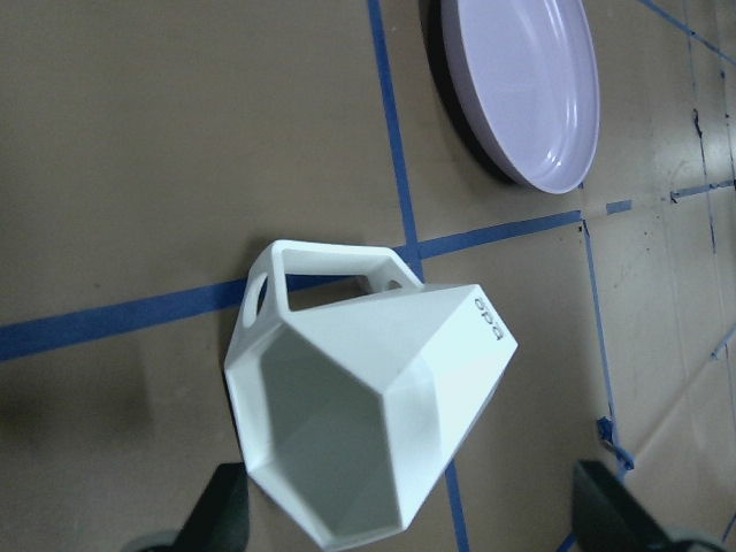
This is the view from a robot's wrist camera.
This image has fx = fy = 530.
* **forward reach from fingertips to the plate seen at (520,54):** 253 millimeters
* **the plate side relative to gripper (left/right):** Right
* **Vertical fingertip aim correction toward the plate (wrist cam):** Up
